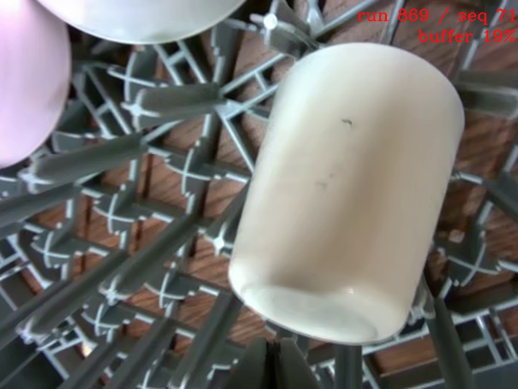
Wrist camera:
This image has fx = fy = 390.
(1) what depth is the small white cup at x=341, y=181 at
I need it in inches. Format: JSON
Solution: {"value_in": 4.4}
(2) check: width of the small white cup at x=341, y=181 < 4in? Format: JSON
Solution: {"value": true}
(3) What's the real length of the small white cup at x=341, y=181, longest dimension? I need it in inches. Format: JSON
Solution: {"value_in": 3.9}
